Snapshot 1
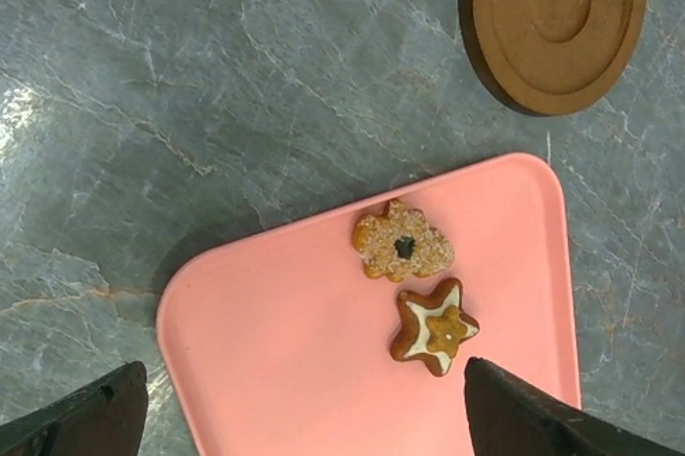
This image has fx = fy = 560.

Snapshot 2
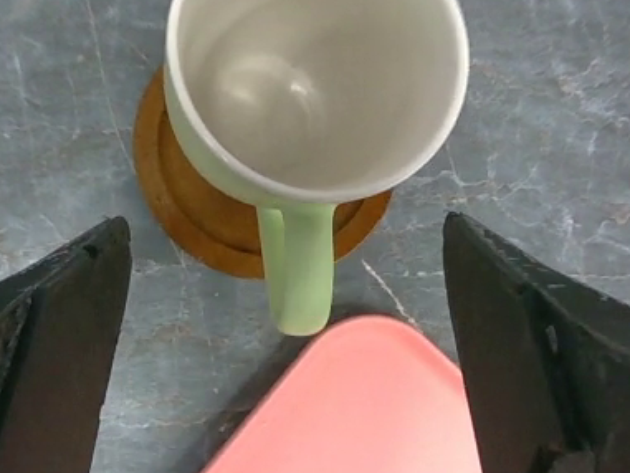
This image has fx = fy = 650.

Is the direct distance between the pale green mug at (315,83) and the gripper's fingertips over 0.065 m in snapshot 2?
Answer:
yes
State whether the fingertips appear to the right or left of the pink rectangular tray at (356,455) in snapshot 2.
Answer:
left
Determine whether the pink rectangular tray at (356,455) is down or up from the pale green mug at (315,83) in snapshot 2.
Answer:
down
